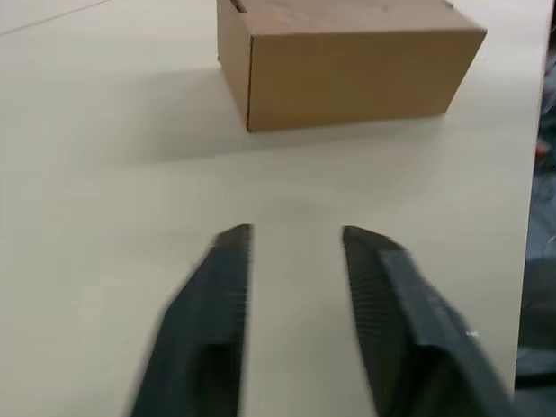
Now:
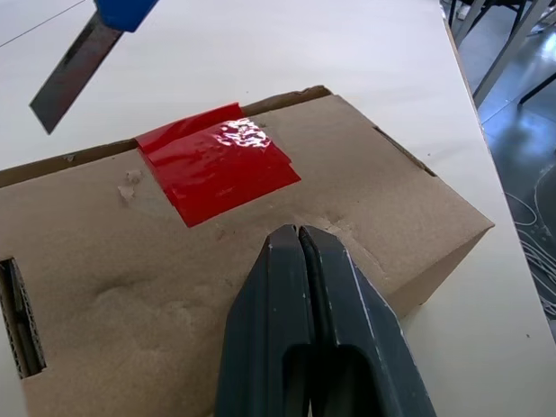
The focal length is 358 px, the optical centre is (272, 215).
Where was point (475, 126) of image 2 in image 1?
[536, 39]
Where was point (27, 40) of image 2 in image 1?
out of view
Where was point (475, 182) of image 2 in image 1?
[521, 63]
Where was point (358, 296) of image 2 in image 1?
on the gripper
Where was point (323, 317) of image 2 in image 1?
on the gripper
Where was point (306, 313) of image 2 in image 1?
on the gripper
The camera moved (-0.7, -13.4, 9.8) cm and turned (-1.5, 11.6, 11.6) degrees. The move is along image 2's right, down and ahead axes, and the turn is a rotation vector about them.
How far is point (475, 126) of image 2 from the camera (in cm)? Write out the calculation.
Same point in image 1: (536, 39)
Lens distortion: too large to triangulate
Depth by eye ≈ 22.9 cm
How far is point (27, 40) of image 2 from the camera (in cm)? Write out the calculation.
Same point in image 1: out of view, so can't triangulate
Depth by eye ≈ 27.0 cm
